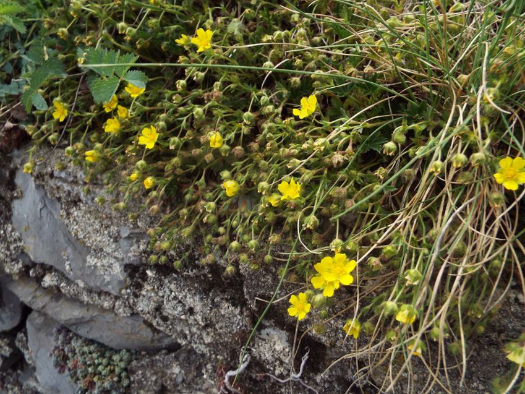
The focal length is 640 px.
length (the gray limestone rock at x=93, y=319) (mm) = 116
distance between the gray limestone rock at x=93, y=319 and the serrated green leaf at x=46, y=72 (mm) = 159
the serrated green leaf at x=46, y=72 camera depth (mm) = 368
